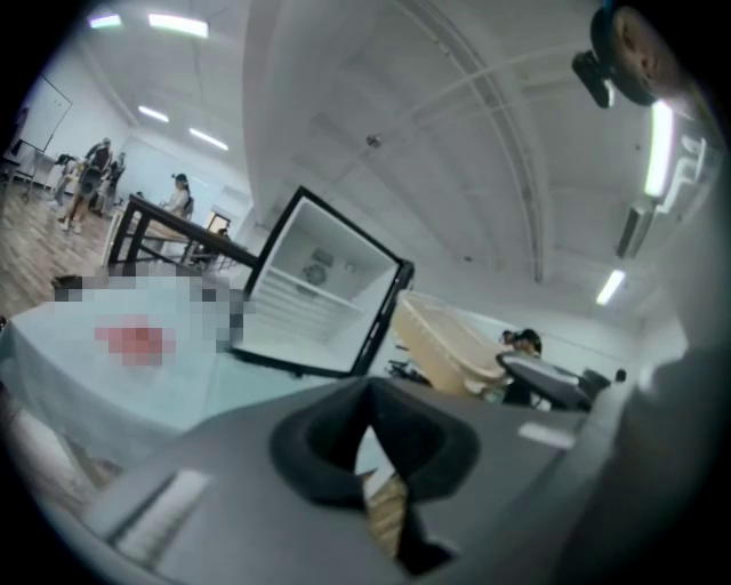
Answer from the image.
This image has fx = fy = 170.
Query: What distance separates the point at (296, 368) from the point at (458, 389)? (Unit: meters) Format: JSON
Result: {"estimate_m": 0.441}
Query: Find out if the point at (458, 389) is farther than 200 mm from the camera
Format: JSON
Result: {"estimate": false}
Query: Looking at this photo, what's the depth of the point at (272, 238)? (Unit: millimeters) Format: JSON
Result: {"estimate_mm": 360}
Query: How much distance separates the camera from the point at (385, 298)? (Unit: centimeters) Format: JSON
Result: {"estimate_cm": 56.9}
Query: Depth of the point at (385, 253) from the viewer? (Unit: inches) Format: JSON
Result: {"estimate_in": 21.3}
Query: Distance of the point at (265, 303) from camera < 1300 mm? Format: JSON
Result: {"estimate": true}
